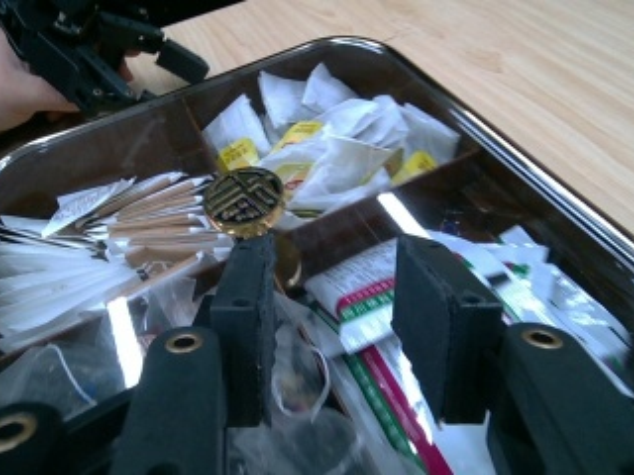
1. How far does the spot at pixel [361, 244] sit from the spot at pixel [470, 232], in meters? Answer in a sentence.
The estimated distance from the spot at pixel [361, 244] to the spot at pixel [470, 232] is 0.062 m.
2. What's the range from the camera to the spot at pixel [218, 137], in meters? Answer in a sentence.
In this image, the depth of the spot at pixel [218, 137] is roughly 0.262 m.
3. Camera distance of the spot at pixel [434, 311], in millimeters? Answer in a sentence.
The z-distance from the camera to the spot at pixel [434, 311] is 79 mm.
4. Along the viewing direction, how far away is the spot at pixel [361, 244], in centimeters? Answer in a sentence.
Seen from the camera, the spot at pixel [361, 244] lies at a depth of 21.4 cm.
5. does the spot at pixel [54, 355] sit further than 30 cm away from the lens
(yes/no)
No.
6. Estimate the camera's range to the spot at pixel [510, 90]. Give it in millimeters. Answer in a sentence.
The spot at pixel [510, 90] lies at roughly 328 mm from the camera.
